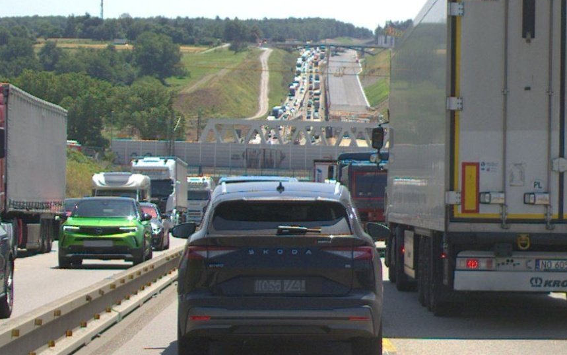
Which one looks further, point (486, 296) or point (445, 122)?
point (445, 122)

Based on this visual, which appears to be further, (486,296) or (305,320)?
(486,296)

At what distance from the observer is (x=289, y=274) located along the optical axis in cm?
1881

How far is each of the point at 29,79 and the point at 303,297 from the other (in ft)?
110

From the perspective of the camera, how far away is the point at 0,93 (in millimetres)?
49914

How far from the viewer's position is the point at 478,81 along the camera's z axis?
24.8m

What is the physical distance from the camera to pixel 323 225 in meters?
19.0

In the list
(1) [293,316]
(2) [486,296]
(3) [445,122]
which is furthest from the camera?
(3) [445,122]

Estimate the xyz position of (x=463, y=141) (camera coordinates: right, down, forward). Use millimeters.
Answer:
(1988, -393, 24923)

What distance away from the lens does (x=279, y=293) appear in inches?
744

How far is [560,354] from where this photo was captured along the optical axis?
21.1 meters

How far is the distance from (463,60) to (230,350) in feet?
25.7

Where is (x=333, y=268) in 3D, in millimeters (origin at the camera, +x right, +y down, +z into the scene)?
(414, 748, 18871)

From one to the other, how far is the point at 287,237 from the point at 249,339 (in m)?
1.02

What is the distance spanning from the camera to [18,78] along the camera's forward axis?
2033 inches

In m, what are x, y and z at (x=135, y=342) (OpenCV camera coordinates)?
(-1.45, 1.61, 22.18)

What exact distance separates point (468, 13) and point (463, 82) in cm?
123

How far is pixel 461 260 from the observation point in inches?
1078

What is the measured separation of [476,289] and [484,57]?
12.6 ft

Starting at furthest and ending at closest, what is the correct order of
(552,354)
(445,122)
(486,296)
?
(445,122), (486,296), (552,354)

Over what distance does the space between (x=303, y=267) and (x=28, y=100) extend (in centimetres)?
3321

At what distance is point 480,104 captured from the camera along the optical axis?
24953 millimetres

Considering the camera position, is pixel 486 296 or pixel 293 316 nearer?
pixel 293 316
